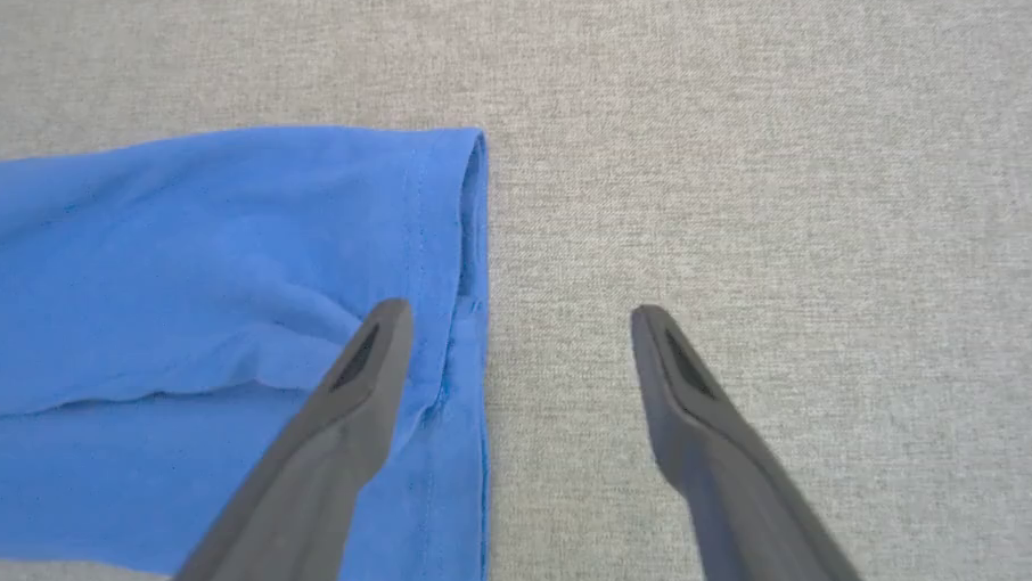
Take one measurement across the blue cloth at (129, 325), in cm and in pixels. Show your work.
Physical size: about 13.9 cm
Edge pixels: (129, 148), (129, 566)
Size in the image = 566 - 148 = 418 px
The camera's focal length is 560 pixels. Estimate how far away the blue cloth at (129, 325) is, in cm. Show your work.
Depth = focal length * physical size / size in the image = 560 * 13.9 / 418 = 18.6 cm
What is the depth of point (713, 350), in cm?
17.2
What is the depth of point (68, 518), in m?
0.18
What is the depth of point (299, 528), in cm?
6.5
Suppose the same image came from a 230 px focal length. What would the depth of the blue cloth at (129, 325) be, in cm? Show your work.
Depth = focal length * physical size / size in the image = 230 * 13.9 / 418 = 7.6 cm
